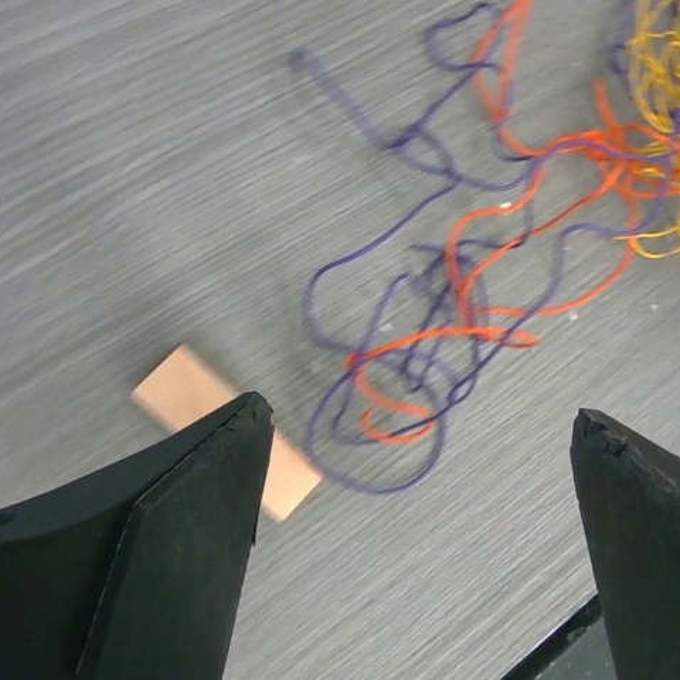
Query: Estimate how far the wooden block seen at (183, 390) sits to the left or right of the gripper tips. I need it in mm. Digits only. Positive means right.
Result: -88
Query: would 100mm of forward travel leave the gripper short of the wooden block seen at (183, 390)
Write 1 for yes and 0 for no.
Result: 0
